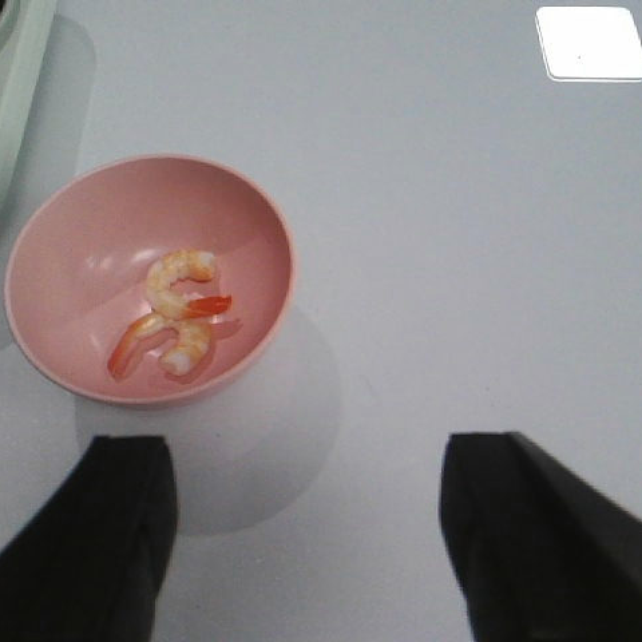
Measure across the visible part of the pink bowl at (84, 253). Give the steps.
Actual span ≈ 13.2 cm
Edges: (6, 280), (293, 280)
Span in pixels = 293 − 6 = 287 px
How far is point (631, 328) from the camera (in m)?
0.363
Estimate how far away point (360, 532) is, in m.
0.313
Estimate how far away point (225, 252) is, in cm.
35.8
